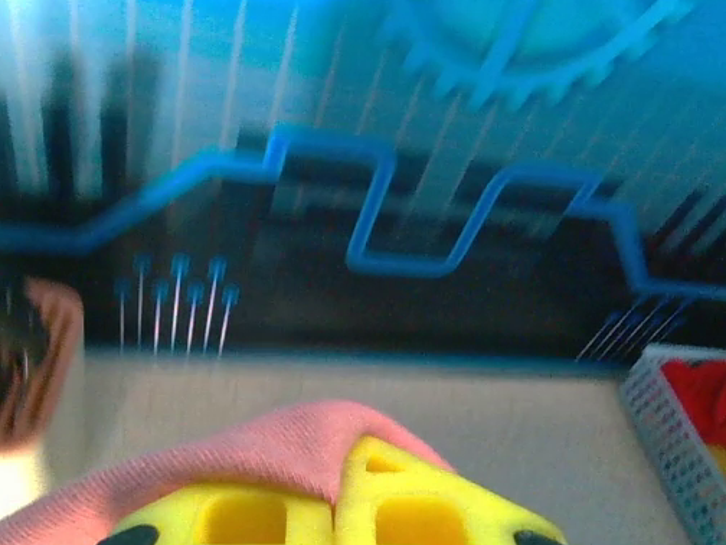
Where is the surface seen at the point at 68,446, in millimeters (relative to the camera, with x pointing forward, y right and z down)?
(408, -222, 131)

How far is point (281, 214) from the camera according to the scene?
0.53 meters

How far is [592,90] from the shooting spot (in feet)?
1.62

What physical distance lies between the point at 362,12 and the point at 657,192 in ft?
1.25

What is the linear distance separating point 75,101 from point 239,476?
1.381ft

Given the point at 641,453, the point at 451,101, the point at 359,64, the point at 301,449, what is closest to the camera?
the point at 301,449

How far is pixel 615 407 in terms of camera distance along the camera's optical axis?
30.12 inches

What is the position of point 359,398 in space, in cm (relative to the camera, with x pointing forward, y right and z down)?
(65.4, -0.5, 14.6)

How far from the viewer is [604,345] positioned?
2.620 feet

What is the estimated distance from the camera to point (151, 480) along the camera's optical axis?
7.5cm

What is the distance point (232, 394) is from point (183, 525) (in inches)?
22.39

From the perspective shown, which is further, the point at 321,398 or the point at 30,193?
the point at 321,398

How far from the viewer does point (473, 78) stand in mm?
463

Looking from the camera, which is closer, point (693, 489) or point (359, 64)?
point (359, 64)

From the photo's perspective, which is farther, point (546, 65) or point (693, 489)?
point (693, 489)

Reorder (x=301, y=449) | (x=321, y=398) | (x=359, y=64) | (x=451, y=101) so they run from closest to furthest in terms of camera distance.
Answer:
(x=301, y=449) → (x=359, y=64) → (x=451, y=101) → (x=321, y=398)

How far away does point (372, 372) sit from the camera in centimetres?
68.7

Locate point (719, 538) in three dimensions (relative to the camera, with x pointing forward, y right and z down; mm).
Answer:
(618, 376, 281)

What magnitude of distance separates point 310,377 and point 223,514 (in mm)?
593

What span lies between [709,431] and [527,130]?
0.43 meters

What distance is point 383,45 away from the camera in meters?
0.43

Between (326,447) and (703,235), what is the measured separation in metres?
0.71

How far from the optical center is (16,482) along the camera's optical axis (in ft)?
1.10
